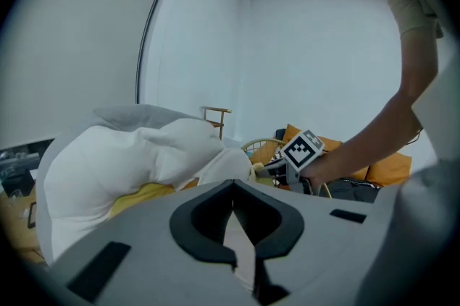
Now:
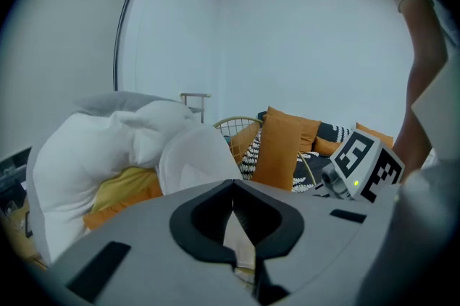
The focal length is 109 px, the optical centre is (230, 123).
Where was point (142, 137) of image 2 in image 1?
[165, 155]
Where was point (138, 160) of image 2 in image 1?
[159, 177]
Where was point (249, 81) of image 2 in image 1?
[269, 97]
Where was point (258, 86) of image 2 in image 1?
[277, 103]
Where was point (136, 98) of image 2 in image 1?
[161, 114]
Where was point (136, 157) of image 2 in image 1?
[157, 174]
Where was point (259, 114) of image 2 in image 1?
[277, 132]
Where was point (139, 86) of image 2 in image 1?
[161, 97]
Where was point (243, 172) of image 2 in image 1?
hidden
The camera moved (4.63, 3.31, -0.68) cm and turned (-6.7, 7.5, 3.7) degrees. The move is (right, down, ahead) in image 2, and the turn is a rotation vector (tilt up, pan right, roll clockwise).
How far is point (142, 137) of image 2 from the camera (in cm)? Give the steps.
In image 1: (165, 155)
Lens distortion: too large to triangulate
Depth ≈ 27.6 cm
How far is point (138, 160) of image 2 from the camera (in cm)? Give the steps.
In image 1: (159, 177)
Lens distortion: too large to triangulate
Depth ≈ 27.1 cm
